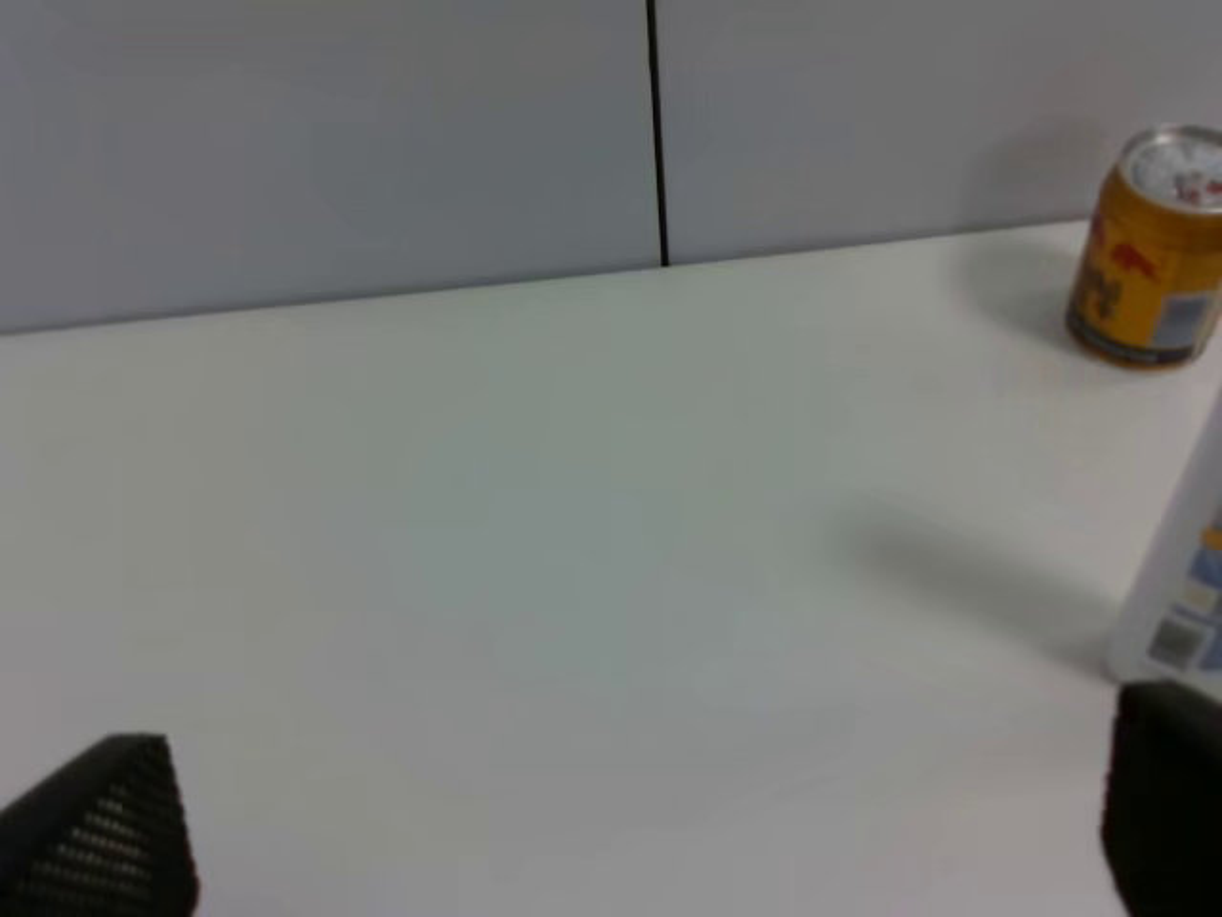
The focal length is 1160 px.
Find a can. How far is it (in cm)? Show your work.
Location: (1142, 304)
Edge pixels: (1144, 132), (1144, 367)
Span in pixels = 367 - 132 = 235 px
True span: about 10.1 cm
Distance from the camera = focal length * true span / span in pixels = 1160 * 10.1 / 235 = 49.9 cm
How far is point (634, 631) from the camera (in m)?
0.444
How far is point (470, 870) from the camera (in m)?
0.383
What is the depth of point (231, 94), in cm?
51.6
